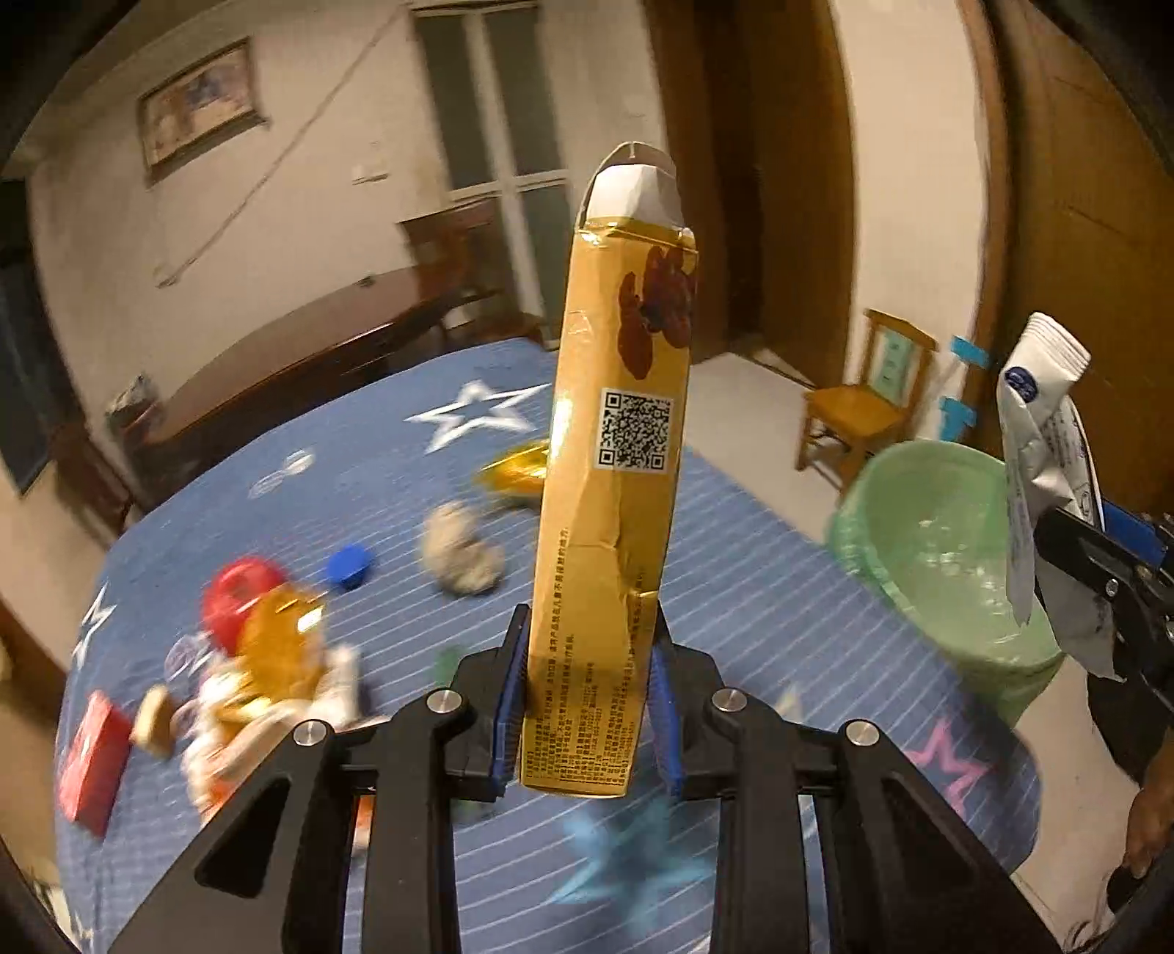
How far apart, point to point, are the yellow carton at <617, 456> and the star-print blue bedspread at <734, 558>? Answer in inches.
approximately 8.7 inches
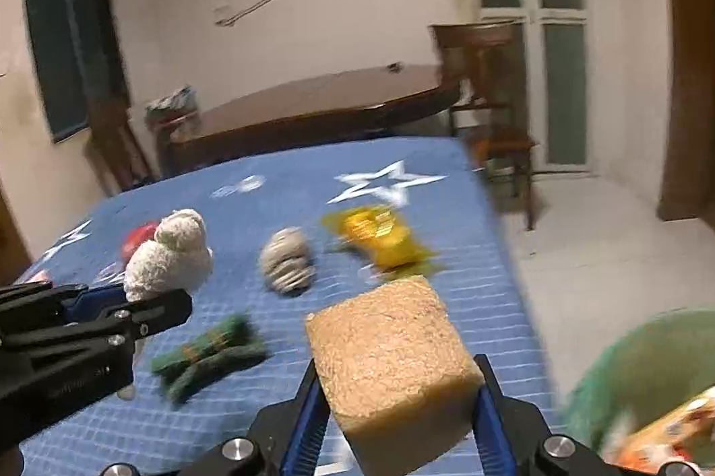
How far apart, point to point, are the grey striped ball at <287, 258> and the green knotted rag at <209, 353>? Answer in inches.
approximately 4.5 inches
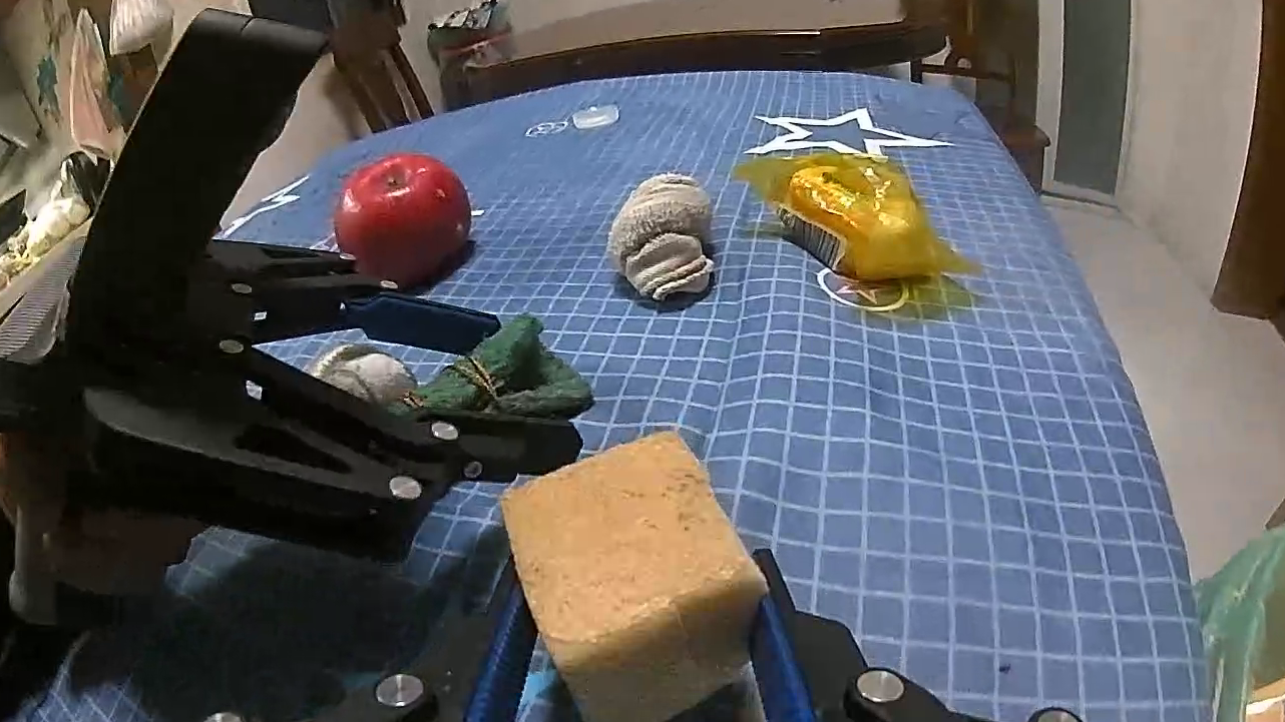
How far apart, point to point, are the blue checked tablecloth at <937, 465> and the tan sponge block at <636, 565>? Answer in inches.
approximately 4.6 inches
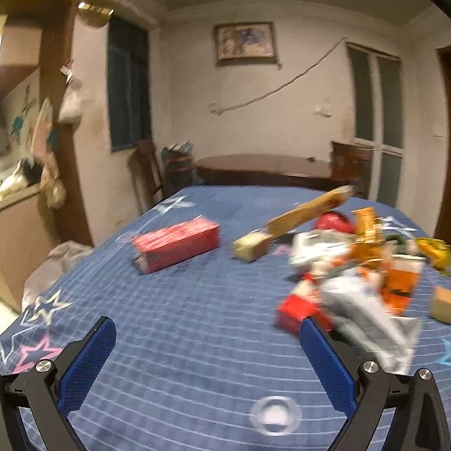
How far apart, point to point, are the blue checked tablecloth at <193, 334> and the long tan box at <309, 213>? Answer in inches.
approximately 10.1 inches
